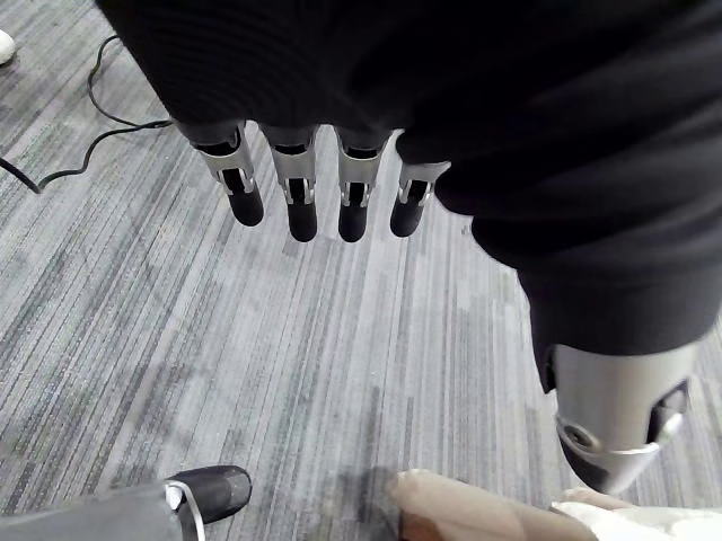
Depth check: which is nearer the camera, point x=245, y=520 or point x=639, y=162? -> Point x=639, y=162 is closer to the camera.
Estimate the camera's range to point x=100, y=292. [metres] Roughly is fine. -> About 0.52 m.
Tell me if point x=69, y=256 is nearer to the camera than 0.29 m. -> Nope.
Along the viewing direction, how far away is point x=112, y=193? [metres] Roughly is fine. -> The depth is 0.58 m.
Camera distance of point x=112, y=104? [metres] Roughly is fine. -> It's 0.65 m away.
